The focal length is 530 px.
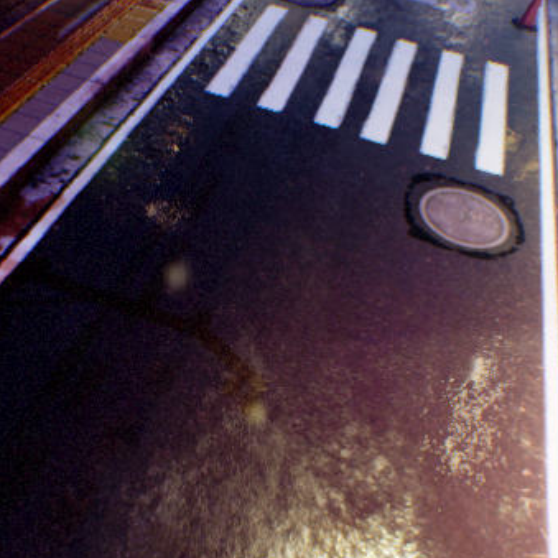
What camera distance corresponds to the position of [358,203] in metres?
6.46

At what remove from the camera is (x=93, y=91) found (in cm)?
675

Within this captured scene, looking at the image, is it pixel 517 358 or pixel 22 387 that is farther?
pixel 517 358

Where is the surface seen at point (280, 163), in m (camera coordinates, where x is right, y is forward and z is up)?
(-0.03, 6.75, 1.35)

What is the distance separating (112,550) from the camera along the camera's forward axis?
3.29 meters

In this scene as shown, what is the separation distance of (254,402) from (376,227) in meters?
2.76

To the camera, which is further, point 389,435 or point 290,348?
point 290,348

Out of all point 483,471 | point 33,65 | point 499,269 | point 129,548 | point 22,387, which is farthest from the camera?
point 33,65

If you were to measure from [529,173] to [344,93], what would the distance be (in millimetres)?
2738

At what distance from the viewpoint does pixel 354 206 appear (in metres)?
6.41

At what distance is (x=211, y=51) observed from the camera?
841 cm

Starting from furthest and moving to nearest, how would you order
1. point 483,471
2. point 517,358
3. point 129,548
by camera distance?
point 517,358 > point 483,471 > point 129,548

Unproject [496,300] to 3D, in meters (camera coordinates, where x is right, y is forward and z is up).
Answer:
(2.20, 5.74, -0.27)

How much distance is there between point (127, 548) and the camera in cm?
332

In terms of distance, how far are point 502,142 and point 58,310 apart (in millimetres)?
6388

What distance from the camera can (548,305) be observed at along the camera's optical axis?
583 cm

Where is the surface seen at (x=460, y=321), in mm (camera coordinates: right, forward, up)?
(1756, 5431, -465)

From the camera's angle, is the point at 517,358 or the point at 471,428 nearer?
the point at 471,428

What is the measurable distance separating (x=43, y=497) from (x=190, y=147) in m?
4.53

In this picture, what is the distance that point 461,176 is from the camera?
7206 millimetres

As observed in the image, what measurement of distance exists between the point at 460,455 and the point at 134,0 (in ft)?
26.4

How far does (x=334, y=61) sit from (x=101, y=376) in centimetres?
655

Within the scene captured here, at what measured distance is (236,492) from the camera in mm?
3757
